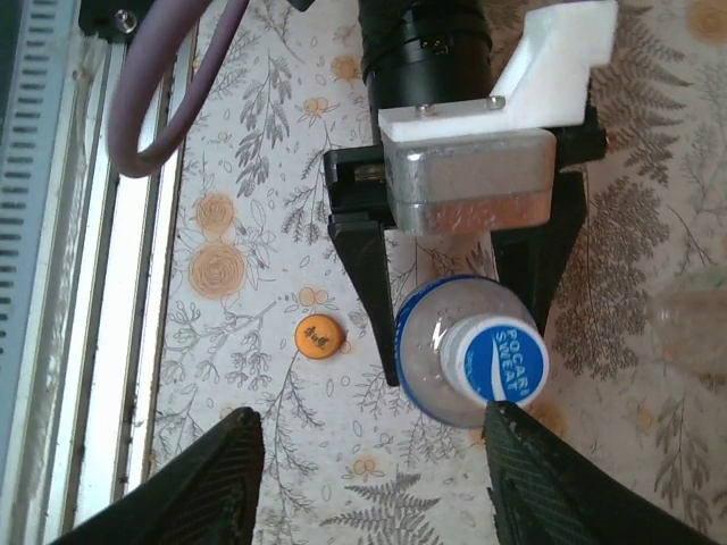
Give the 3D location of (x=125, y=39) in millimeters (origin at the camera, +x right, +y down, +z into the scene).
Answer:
(-174, -172, 317)

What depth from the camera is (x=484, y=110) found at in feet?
0.401

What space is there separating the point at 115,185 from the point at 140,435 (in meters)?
0.172

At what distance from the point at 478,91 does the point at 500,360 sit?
111mm

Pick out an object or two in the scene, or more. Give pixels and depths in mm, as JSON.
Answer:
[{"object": "orange cap", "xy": [320, 336], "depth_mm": 286}, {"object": "Pocari Sweat bottle", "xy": [435, 380], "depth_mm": 165}]

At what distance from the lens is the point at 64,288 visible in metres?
0.297

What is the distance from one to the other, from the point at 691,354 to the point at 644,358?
0.105 feet

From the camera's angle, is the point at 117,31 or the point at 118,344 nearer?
the point at 118,344

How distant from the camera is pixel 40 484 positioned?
0.279 m

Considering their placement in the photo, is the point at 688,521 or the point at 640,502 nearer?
the point at 640,502

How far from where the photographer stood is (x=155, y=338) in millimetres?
295

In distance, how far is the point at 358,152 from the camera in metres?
0.171

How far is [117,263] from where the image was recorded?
0.988 feet

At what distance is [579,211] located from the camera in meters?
0.173

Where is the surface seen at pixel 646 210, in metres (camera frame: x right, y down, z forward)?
(0.199, -0.047, 0.310)

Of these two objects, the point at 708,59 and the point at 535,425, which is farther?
the point at 708,59

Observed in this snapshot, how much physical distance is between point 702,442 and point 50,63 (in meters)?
0.524

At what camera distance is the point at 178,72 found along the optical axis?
1.053 ft
